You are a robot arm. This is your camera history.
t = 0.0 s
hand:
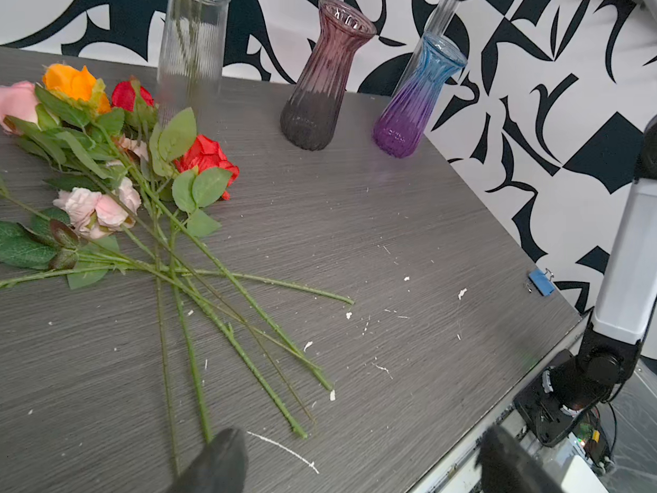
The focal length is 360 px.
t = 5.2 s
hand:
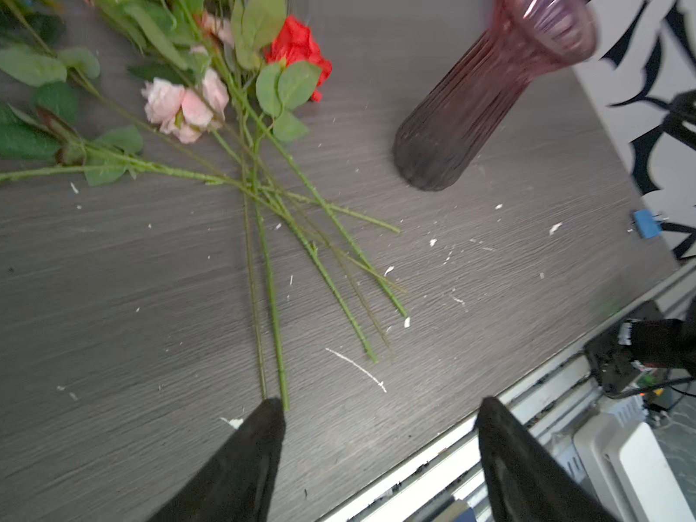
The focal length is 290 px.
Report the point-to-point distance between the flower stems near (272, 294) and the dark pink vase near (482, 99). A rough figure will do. 11 inches
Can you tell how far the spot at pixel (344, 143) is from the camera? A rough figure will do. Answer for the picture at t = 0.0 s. 30 inches
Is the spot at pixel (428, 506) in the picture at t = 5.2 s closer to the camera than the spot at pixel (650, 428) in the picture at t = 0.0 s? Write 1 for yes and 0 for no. 1
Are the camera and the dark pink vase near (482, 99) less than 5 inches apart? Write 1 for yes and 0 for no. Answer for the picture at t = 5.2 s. 0
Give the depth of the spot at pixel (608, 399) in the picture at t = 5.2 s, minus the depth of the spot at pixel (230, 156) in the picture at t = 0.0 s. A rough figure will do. -8 inches
